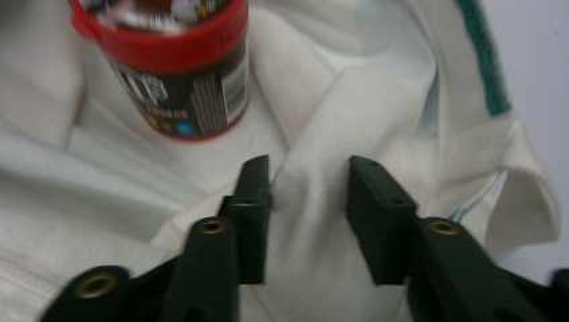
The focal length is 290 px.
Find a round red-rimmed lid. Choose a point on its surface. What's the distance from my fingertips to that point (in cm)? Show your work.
Where the fingertips would meet: at (307, 177), depth ≈ 11.2 cm
Round red-rimmed lid: at (154, 52), depth ≈ 10.1 cm
Forward = object depth − fingertip depth = 10.1 − 11.2 = -1.1 cm
Right of the fingertips ≈ -5.4 cm
Down from the fingertips ≈ -4.4 cm
Total distance = √(forward² + right² + down²) = √((-1.1)² + (-5.4)² + (-4.4)²) = 7.1 cm
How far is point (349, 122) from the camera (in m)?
0.10
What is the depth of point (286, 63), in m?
0.16
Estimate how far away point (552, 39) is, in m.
0.23
